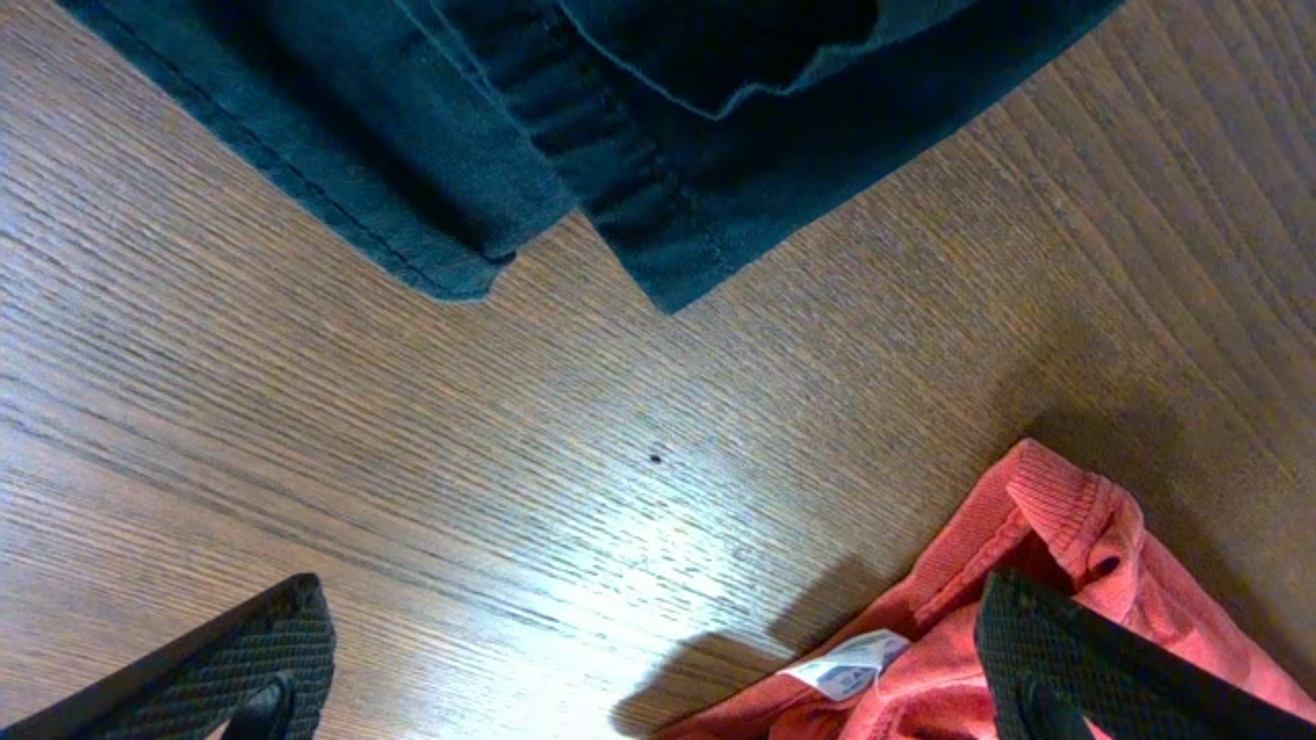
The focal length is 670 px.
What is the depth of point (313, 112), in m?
0.084
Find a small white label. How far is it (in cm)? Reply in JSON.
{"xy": [848, 669], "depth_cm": 20.2}
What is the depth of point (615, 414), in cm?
15.4
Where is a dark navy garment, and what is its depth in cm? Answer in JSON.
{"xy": [449, 120], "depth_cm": 9.0}
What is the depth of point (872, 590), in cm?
20.0
